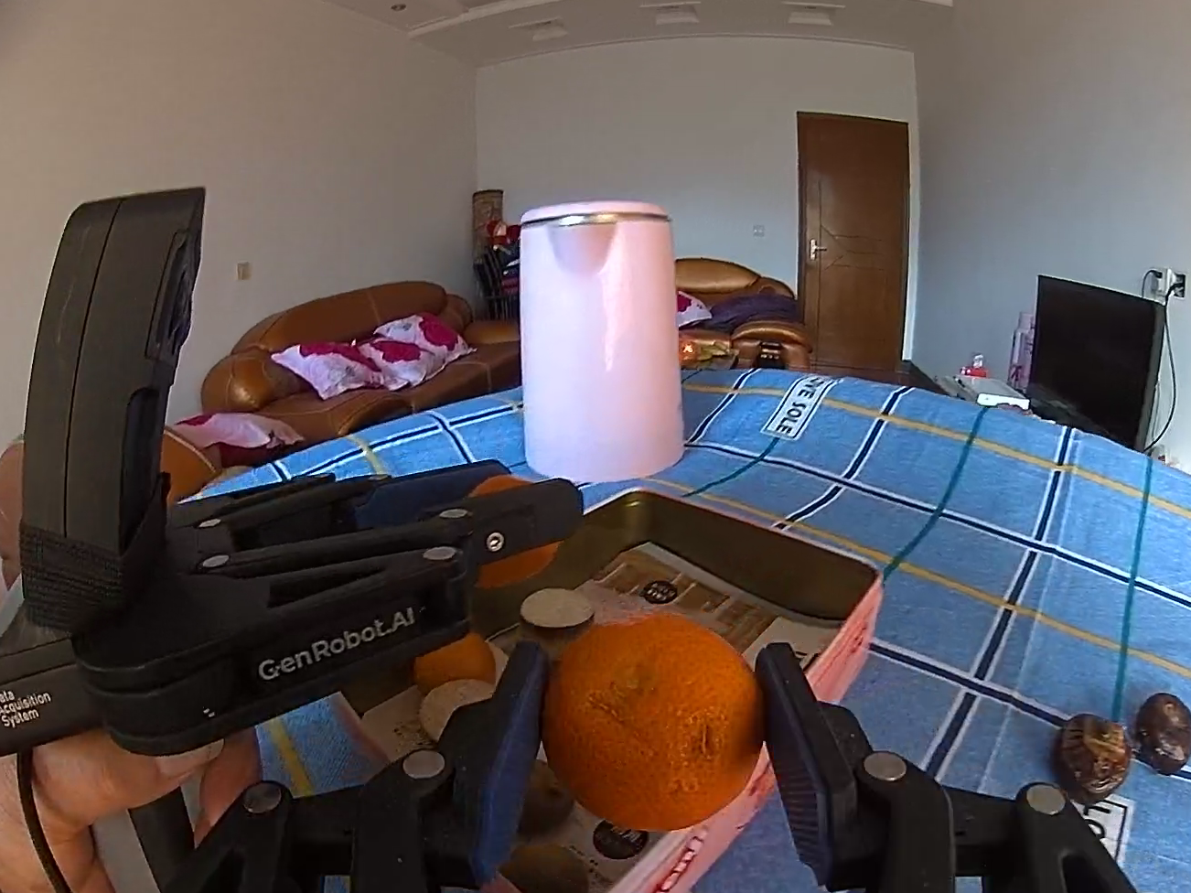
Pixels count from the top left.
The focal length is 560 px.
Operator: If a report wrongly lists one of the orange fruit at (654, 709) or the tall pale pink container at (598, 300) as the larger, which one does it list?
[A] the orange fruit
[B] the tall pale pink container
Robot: [A] the orange fruit
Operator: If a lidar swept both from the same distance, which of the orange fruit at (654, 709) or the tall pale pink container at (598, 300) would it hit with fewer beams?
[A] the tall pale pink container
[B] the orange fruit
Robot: [B] the orange fruit
